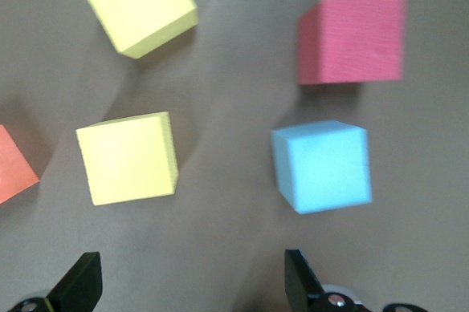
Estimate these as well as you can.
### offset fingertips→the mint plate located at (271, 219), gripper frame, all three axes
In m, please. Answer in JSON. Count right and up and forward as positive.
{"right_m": null, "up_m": null, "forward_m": null}

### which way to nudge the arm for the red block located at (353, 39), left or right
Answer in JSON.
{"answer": "right"}

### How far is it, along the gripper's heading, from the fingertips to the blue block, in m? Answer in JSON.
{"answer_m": 0.081}

